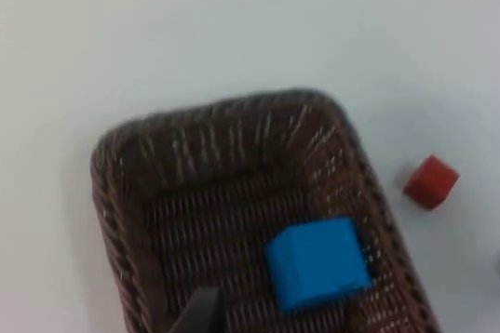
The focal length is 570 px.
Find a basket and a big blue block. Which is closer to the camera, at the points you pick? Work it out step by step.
Basket: pixel (196, 186), depth ~ 44.9 cm
Big blue block: pixel (315, 259), depth ~ 38.5 cm
Depths: 38.5 < 44.9
Closer to the camera: big blue block
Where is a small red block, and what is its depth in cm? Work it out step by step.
Position in the image: (430, 183)
Opposite edges: (417, 202), (445, 165)
Span in the image = sqrt((445 - 417)**2 + (202 - 165)**2) = 46 px
True span ~ 3.8 cm
Depth = focal length * true span / span in the image = 570 * 3.8 / 46 = 47.1 cm
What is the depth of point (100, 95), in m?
0.474
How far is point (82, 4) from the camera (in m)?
0.504
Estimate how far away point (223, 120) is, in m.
0.414
